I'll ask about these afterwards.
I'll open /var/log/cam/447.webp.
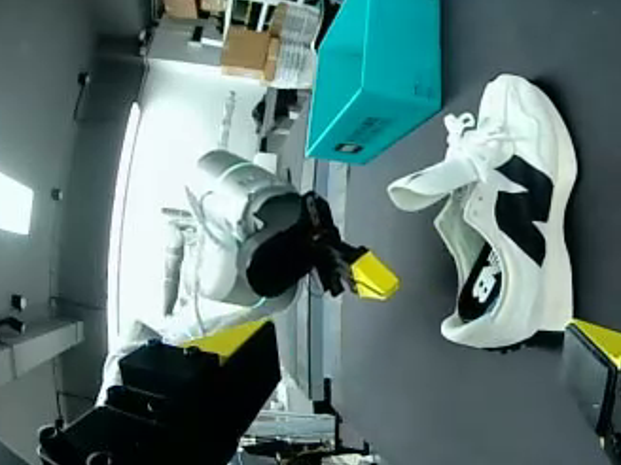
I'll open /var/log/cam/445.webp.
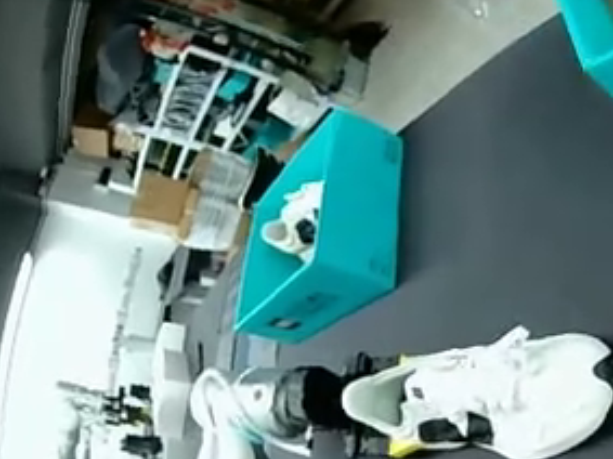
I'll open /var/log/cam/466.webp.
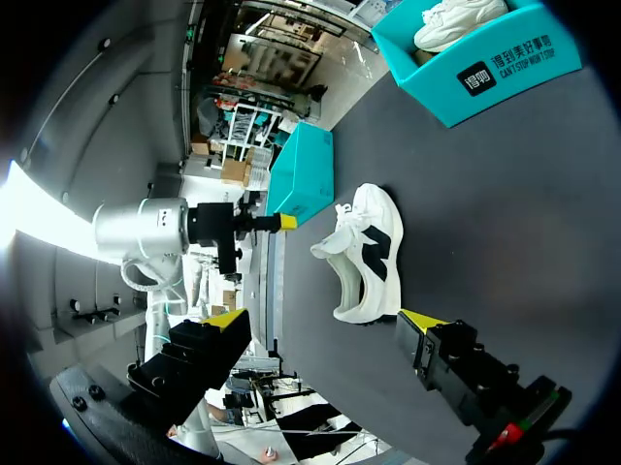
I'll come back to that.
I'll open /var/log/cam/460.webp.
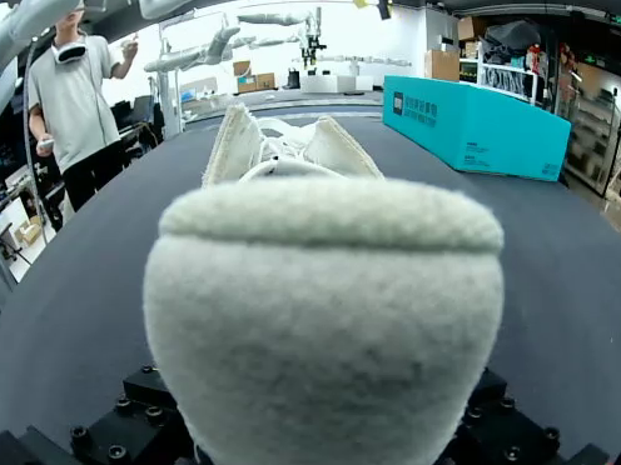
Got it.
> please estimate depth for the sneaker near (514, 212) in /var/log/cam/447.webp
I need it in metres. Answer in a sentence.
The distance between the lens and the sneaker near (514, 212) in /var/log/cam/447.webp is 0.32 meters.
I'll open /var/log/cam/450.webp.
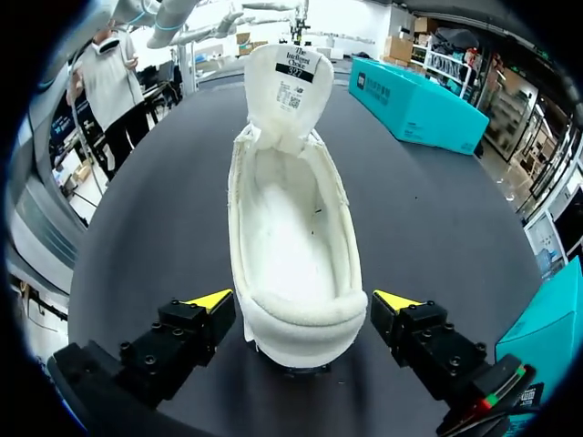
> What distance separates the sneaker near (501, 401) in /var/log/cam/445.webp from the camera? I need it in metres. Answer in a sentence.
From the look of it, the sneaker near (501, 401) in /var/log/cam/445.webp is 0.32 meters from the camera.
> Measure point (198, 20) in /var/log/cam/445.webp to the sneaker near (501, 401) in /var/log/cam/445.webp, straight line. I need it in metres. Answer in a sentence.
The actual distance between point (198, 20) in /var/log/cam/445.webp and the sneaker near (501, 401) in /var/log/cam/445.webp is close to 3.42 meters.
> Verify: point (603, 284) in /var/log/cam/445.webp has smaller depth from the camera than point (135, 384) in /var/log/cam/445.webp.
Yes.
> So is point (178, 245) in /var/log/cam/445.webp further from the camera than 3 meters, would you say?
Yes.
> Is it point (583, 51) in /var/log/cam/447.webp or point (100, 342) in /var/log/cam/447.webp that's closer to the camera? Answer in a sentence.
From the camera's viewpoint, the closer of point (583, 51) in /var/log/cam/447.webp and point (100, 342) in /var/log/cam/447.webp is point (583, 51) in /var/log/cam/447.webp.
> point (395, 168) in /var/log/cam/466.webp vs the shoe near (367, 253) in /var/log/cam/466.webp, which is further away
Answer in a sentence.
Depth comparison of point (395, 168) in /var/log/cam/466.webp and the shoe near (367, 253) in /var/log/cam/466.webp: the farther is point (395, 168) in /var/log/cam/466.webp.
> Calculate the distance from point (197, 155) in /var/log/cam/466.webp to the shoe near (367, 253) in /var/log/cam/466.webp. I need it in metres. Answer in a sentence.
A straight line from point (197, 155) in /var/log/cam/466.webp to the shoe near (367, 253) in /var/log/cam/466.webp would be 5.69 meters long.
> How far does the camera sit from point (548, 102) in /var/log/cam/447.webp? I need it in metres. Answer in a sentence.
Point (548, 102) in /var/log/cam/447.webp is at a depth of 0.33 meters.
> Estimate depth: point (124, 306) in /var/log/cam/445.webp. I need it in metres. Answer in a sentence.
The estimated depth of point (124, 306) in /var/log/cam/445.webp from the camera is 4.25 meters.
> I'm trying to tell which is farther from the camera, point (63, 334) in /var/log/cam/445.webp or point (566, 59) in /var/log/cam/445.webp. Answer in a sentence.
Of point (63, 334) in /var/log/cam/445.webp and point (566, 59) in /var/log/cam/445.webp, the camera is farther from point (63, 334) in /var/log/cam/445.webp.
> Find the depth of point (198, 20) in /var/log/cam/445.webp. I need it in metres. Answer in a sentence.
Looking through the camera, point (198, 20) in /var/log/cam/445.webp is about 3.10 meters away.
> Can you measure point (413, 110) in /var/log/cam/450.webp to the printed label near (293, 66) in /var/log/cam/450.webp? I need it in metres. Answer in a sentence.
As the crow flies, point (413, 110) in /var/log/cam/450.webp to the printed label near (293, 66) in /var/log/cam/450.webp is 0.31 meters.
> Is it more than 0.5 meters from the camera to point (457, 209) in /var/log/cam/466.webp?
No.
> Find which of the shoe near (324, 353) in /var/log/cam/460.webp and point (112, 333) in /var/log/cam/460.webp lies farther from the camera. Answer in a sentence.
Of the pair the shoe near (324, 353) in /var/log/cam/460.webp and point (112, 333) in /var/log/cam/460.webp, the one farther out is point (112, 333) in /var/log/cam/460.webp.
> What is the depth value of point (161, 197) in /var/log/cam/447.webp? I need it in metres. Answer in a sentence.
Seen from the camera, point (161, 197) in /var/log/cam/447.webp lies at a depth of 4.78 meters.
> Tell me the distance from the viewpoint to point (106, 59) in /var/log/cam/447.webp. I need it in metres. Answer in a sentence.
Point (106, 59) in /var/log/cam/447.webp is at a depth of 4.59 meters.
